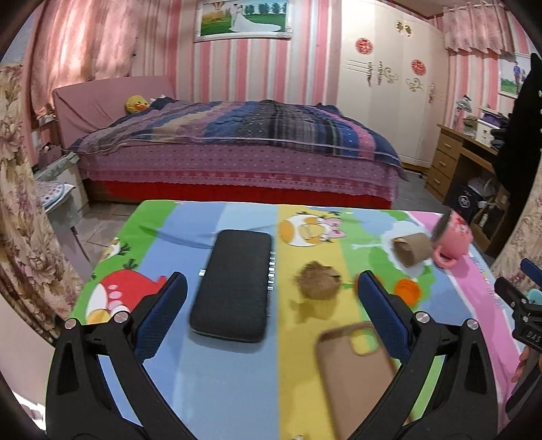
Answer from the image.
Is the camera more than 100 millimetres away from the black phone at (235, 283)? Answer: Yes.
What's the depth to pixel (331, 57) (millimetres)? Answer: Approx. 2095 millimetres.
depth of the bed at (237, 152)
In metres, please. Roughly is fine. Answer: Approx. 0.96 metres.
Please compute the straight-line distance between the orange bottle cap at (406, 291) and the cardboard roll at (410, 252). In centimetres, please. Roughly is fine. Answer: Approx. 6 centimetres.
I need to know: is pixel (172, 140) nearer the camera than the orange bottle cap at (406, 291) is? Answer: No.
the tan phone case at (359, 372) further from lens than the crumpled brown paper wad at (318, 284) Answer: No.
